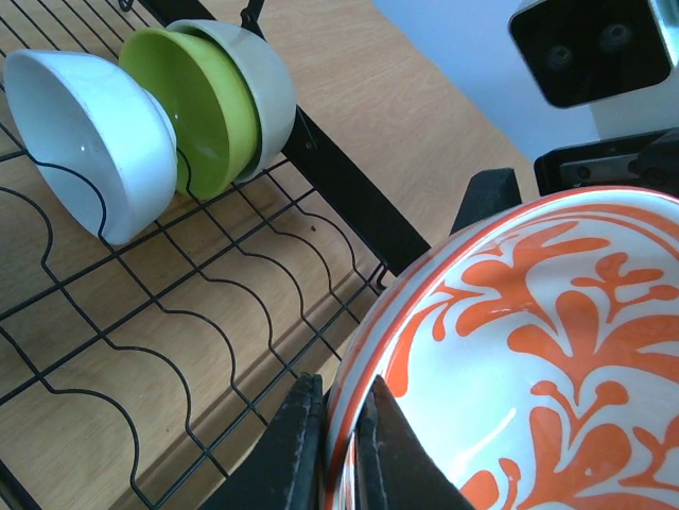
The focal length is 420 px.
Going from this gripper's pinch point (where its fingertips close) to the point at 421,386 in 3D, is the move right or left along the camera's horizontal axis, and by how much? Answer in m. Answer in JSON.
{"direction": "right", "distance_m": 0.024}

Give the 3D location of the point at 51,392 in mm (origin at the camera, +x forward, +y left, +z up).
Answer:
(229, 158, -78)

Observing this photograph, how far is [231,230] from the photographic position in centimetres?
33.8

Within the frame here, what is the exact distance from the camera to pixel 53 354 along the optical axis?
0.781ft

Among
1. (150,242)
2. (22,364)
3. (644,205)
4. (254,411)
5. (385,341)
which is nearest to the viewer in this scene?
(385,341)

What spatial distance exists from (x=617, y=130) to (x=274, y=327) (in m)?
0.243

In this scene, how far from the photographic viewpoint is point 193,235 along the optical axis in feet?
1.045

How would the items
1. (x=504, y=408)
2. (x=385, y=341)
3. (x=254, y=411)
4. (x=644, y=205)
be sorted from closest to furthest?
(x=385, y=341), (x=644, y=205), (x=504, y=408), (x=254, y=411)

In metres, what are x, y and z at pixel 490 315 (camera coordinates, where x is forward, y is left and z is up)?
(0.125, -0.047, -0.019)

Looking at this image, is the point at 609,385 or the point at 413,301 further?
the point at 609,385

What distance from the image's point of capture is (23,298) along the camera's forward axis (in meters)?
0.244

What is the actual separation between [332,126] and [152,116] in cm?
27.3

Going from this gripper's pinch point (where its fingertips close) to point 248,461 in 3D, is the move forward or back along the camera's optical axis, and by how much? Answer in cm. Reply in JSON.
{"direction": "back", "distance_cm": 3.4}

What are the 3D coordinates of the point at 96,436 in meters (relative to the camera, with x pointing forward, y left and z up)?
(0.229, 0.134, -0.103)

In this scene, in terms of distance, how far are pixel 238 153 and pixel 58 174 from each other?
117 millimetres

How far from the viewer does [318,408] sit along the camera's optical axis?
0.080 metres

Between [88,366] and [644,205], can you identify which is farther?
[88,366]

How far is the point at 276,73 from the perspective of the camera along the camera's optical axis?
277 mm

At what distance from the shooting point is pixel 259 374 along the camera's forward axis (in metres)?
0.291

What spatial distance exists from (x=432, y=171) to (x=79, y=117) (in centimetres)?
39.0

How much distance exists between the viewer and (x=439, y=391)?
0.122 meters

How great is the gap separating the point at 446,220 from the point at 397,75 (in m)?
0.247

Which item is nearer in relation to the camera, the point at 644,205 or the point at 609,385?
the point at 644,205

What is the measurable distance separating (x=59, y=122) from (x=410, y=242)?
0.258 meters

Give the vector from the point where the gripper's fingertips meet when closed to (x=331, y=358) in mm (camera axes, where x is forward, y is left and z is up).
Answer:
(229, 4, -49)

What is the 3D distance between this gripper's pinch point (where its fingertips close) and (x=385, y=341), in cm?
2.5

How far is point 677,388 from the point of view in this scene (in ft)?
0.428
